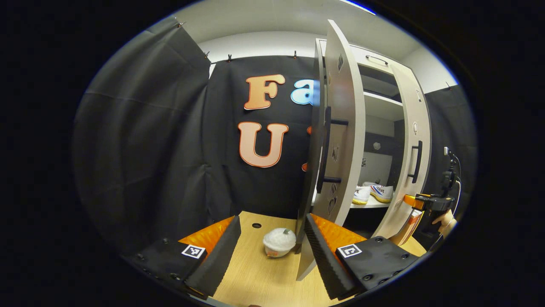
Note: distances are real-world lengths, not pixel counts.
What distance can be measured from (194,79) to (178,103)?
0.23 metres

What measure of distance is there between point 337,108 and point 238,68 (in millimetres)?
1001

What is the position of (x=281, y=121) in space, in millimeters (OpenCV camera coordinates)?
(58, -239, 828)

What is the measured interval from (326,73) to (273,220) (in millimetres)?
958

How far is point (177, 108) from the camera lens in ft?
1.88

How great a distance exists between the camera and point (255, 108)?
0.85 m

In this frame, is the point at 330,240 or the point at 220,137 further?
the point at 220,137

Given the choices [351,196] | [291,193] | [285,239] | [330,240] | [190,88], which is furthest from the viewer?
[291,193]

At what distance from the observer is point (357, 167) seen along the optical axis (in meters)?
0.15

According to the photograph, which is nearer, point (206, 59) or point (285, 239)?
point (285, 239)

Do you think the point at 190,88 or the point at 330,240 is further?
the point at 190,88

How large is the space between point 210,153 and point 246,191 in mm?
403

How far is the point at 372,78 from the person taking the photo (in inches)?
16.25

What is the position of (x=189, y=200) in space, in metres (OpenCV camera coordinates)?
(-0.526, 0.322, 0.704)

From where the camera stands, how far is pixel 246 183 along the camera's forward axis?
942mm

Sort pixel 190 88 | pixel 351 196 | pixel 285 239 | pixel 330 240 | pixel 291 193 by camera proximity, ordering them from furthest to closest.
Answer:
1. pixel 291 193
2. pixel 190 88
3. pixel 285 239
4. pixel 351 196
5. pixel 330 240

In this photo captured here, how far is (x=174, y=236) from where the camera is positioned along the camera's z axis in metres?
0.55

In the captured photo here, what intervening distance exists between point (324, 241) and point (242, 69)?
1.18 meters

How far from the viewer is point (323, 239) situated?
0.275ft

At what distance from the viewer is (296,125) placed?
81.3 centimetres

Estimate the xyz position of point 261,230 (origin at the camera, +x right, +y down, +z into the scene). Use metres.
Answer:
(-0.065, 0.505, 0.689)

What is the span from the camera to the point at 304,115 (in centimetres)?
79.7

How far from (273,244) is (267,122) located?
0.76 m
